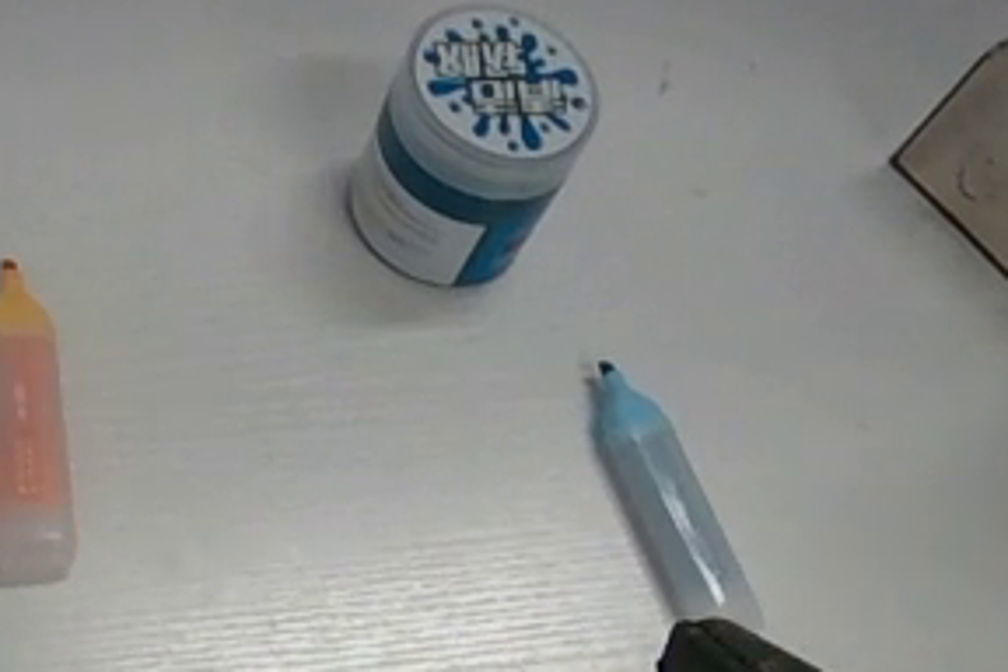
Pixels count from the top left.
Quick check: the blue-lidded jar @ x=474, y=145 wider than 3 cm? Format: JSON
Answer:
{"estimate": true}
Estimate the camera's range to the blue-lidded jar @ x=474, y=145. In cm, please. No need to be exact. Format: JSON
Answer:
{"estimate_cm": 41}
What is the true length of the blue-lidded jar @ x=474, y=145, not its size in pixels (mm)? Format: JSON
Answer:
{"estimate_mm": 89}
